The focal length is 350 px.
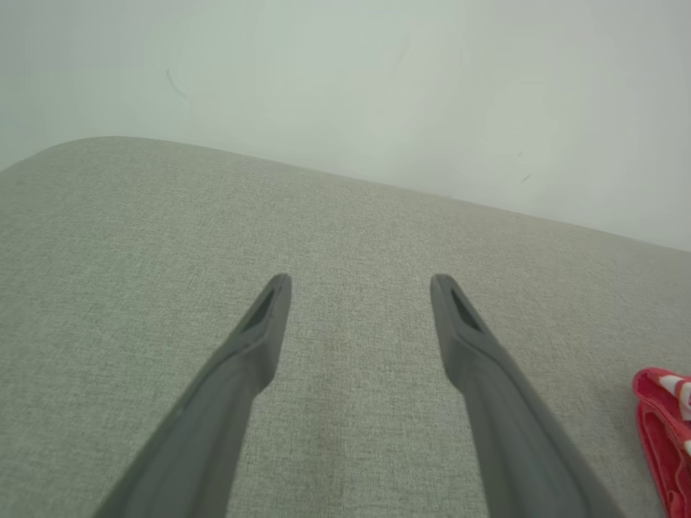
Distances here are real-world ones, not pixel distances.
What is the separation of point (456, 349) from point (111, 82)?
0.63m

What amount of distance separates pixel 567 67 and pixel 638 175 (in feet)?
0.83

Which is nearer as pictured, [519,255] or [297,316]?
[297,316]

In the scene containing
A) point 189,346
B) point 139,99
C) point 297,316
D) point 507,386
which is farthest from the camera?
point 139,99

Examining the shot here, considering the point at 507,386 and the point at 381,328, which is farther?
the point at 381,328

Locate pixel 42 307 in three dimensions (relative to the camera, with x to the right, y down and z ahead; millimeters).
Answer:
(-174, 28, 200)

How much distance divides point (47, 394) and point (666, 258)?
624 mm

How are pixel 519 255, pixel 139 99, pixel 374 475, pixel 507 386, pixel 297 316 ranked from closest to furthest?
pixel 507 386
pixel 374 475
pixel 297 316
pixel 519 255
pixel 139 99

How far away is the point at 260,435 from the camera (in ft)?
0.56

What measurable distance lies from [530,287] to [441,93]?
33.9cm

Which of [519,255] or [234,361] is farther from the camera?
[519,255]

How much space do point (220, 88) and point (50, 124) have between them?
291 millimetres

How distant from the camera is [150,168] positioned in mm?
339

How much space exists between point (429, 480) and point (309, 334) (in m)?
0.10

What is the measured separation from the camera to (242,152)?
0.56 meters

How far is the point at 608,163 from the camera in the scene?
559mm

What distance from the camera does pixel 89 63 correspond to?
487 millimetres

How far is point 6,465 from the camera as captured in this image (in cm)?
14.4

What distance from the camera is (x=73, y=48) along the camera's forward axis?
47.5 cm

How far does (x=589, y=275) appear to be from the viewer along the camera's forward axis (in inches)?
13.09

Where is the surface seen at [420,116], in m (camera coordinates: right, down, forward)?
(0.115, -0.218, 0.520)

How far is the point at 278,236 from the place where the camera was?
283 mm

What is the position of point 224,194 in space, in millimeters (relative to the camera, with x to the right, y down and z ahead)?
(-110, -59, 321)
